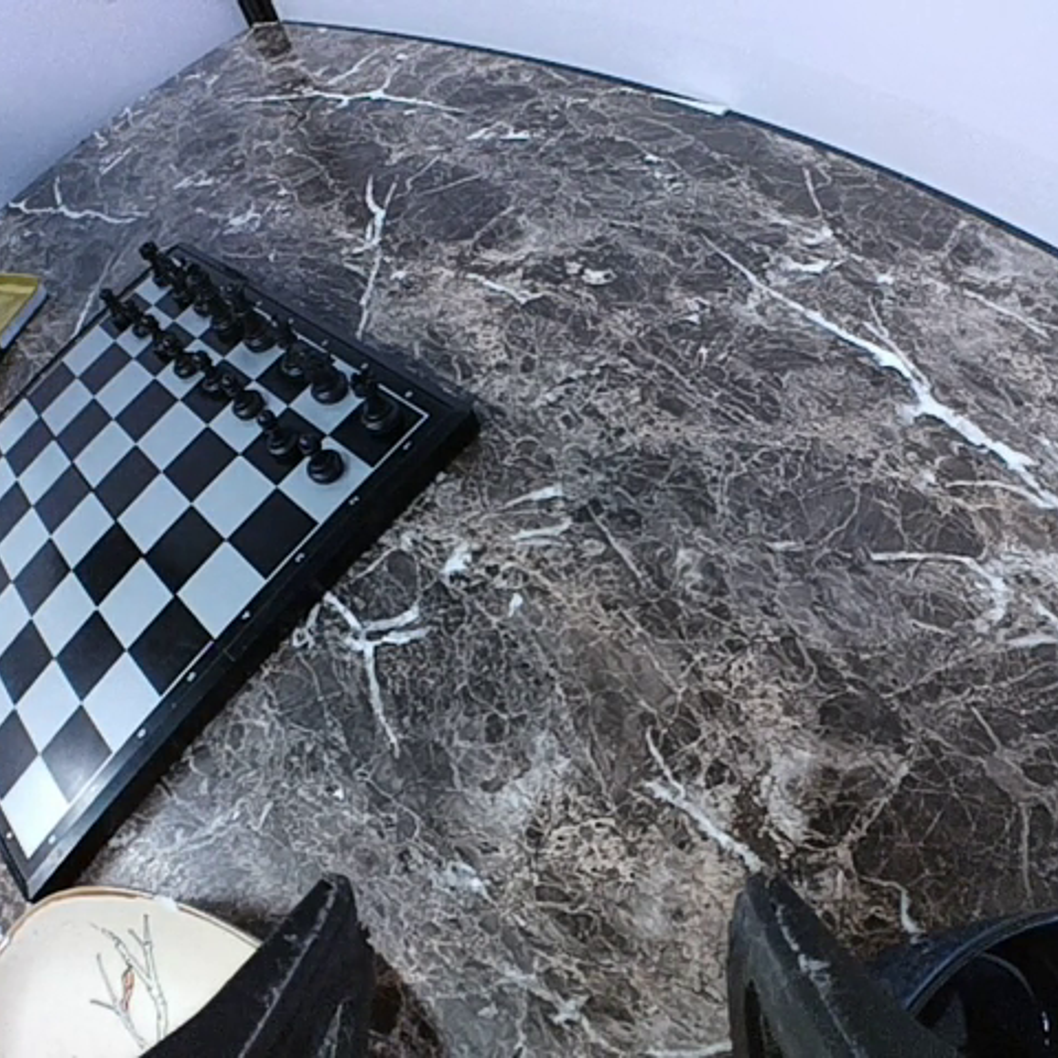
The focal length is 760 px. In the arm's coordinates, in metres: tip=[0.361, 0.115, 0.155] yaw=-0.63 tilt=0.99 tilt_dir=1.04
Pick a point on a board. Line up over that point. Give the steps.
Board: at (122, 556)
Going straight down, the gripper lands at: (620, 927)
Gap right in the picture ≈ -0.218 m
Gap up in the picture ≈ 0.144 m
Picture right, in the arm's axes = (cos(yaw), sin(yaw)) = (cos(-0.63), sin(-0.63)) = (0.808, -0.589)
Picture up, in the arm's axes = (-sin(yaw), cos(yaw)) = (0.589, 0.808)
Move = gap right * picture right + gap up * picture up = -0.218 * (0.808, -0.589) + 0.144 * (0.589, 0.808) = (-0.091, 0.245) m
Goal = tip + move = (0.361, 0.115) + (-0.091, 0.245) = (0.270, 0.360) m
Distance to move = sqrt((-0.091)^2 + 0.245^2) = 0.261 m
Lined up to begin with (within 0.02 m)? 0.261 >= 0.02, so no
